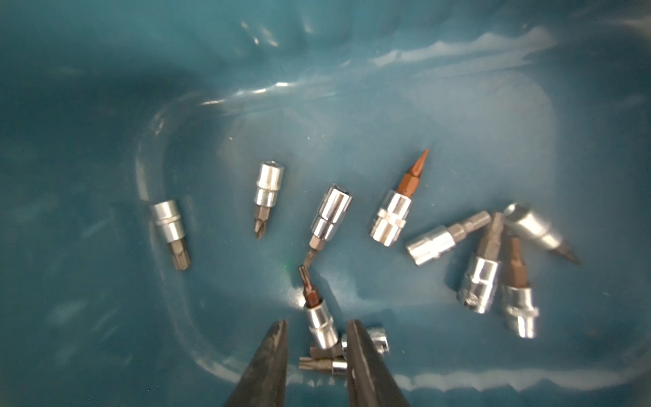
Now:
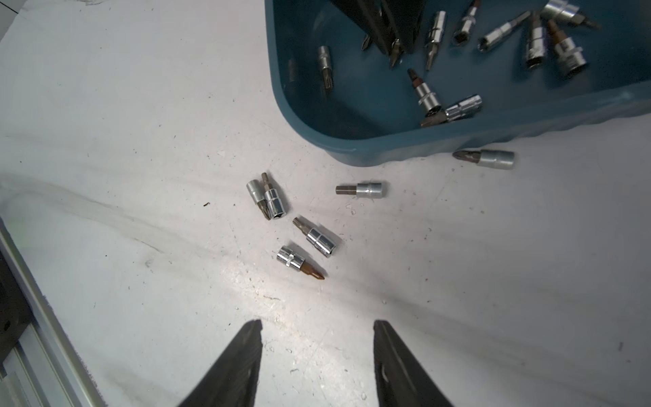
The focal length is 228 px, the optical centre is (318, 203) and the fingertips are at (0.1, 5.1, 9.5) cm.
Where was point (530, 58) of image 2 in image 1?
[468, 306]
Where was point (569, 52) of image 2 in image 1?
[520, 313]
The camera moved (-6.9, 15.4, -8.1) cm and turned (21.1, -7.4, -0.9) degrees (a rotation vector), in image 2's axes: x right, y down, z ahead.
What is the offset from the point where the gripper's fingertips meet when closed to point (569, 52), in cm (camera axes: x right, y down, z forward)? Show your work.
In image 1: (520, 313)
Lens distortion: small
With the camera's turn undone = (520, 313) rotated by (-21.1, 7.4, 0.9) degrees = (669, 490)
Shift in y = 490 - 52 = 438 px
Pixels from centre = 490 - 203 = 287 px
Depth = (focal length × move down - pixels from centre × move ahead) / shift = (228 × 15.4 - 287 × (-8.1)) / 438 = (3511.2 - (-2324.7)) / 438 = 5835.9 / 438 = 13.3 cm
Right of the camera ≈ 14.7 cm
Down from the camera ≈ -8.2 cm
From the fingertips = (right, down, depth) - fingertips = (14.7, -8.2, 13.3) - (0.1, 5.1, 9.5) = (14.6, -13.3, 3.8) cm
Would the fingertips close on that exact spot? no
